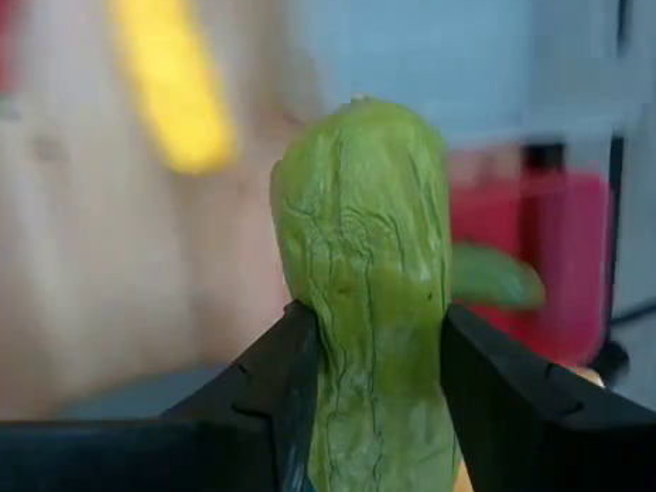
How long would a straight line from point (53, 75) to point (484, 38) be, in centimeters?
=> Around 24.8 centimetres.
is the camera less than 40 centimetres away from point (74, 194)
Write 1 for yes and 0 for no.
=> 1
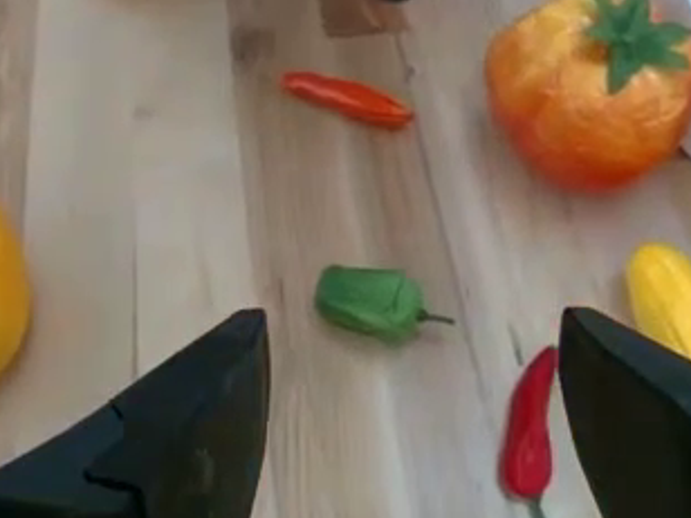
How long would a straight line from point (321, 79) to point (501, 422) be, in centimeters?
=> Around 15.7 centimetres.
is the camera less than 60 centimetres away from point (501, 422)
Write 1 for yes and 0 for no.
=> 1
